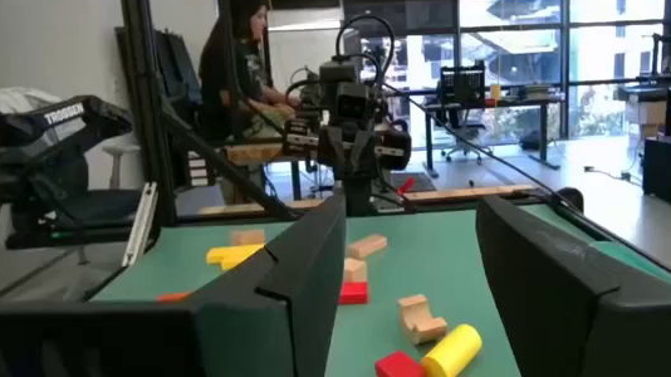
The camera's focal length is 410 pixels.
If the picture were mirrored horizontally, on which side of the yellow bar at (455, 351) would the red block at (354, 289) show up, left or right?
right
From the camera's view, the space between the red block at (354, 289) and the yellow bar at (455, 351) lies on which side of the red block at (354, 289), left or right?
right
